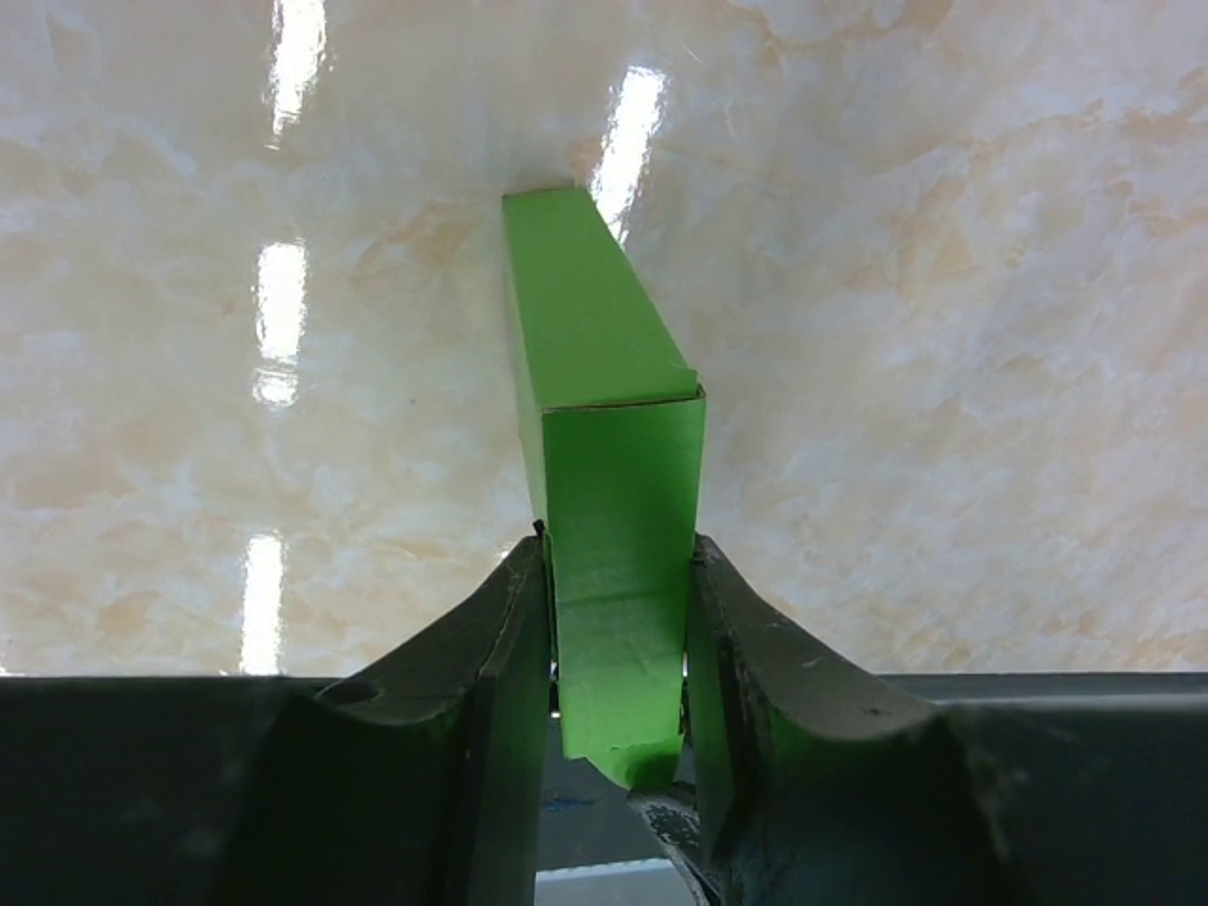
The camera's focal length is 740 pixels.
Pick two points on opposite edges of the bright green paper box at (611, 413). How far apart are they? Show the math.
Real size ≈ 13.2 cm
Edge pixels: (596, 213), (640, 783)
Apparent size = √((640 - 596)² + (783 - 213)²) = 572 px
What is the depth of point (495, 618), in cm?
9.8
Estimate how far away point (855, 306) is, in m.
0.26
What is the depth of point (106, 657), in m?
0.26
